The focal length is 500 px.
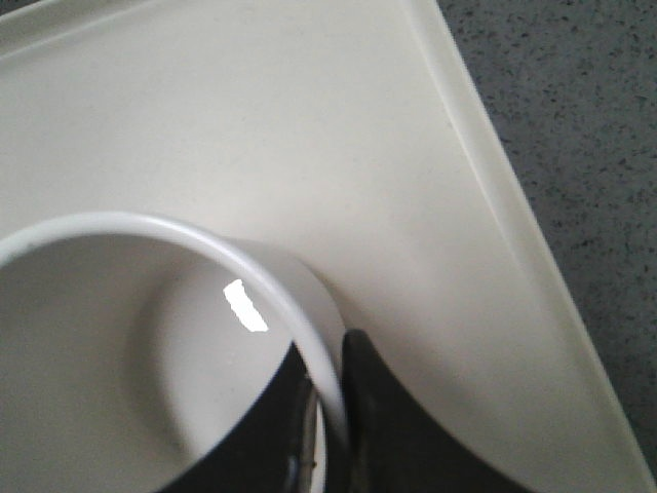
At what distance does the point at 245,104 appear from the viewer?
0.673 feet

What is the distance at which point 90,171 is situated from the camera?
20.4 centimetres

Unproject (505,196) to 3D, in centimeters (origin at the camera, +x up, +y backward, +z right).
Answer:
(1.4, -18.9, 6.7)

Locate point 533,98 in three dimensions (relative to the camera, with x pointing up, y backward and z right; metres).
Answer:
(0.054, -0.201, 0.082)

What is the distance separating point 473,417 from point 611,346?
0.188ft

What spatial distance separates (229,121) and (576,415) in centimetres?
17.0

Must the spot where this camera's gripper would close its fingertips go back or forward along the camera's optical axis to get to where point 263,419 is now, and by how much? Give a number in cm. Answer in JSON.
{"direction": "back", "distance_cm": 3.7}

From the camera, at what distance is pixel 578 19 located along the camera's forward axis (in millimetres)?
206

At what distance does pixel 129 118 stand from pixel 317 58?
80mm

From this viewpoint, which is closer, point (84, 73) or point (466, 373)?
point (466, 373)

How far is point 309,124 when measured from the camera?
203 millimetres

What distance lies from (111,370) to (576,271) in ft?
0.556

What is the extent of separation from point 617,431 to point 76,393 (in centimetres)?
17.7

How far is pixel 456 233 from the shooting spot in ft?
0.633

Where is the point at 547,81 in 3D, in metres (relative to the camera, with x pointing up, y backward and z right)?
(0.061, -0.202, 0.088)

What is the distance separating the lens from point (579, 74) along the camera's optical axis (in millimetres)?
202

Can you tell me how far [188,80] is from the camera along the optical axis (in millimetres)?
208

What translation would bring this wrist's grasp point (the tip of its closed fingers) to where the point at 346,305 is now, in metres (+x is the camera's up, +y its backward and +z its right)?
(0.005, -0.075, 0.005)

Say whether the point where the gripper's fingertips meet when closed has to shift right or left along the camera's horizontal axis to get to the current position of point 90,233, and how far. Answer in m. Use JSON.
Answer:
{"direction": "left", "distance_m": 0.054}

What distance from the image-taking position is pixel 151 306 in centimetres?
18.1

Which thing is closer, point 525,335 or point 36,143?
point 525,335

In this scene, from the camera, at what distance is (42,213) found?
0.203 meters

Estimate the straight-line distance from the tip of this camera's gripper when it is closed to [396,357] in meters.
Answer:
0.076

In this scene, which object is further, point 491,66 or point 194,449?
point 491,66

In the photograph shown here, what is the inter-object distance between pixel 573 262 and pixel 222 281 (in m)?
0.132
